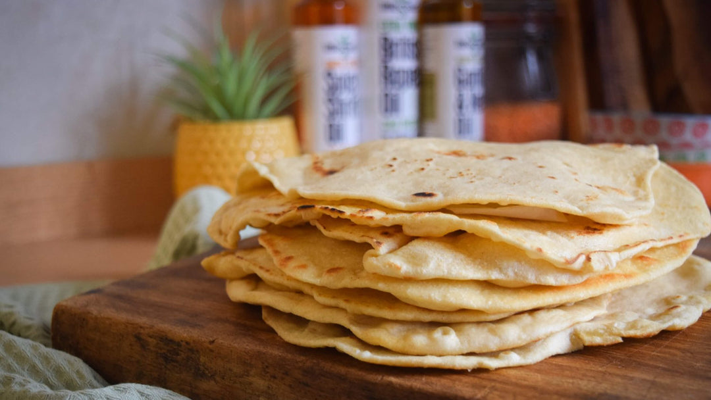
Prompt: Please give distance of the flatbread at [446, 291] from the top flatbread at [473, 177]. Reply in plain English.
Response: As the crow flies, the flatbread at [446, 291] to the top flatbread at [473, 177] is 6.0 centimetres.

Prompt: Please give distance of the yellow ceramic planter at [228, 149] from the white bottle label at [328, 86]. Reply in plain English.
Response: As the crow flies, the yellow ceramic planter at [228, 149] to the white bottle label at [328, 86] is 8.1 centimetres.

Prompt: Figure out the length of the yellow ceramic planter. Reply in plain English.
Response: At its longest, the yellow ceramic planter measures roughly 8.5 centimetres.

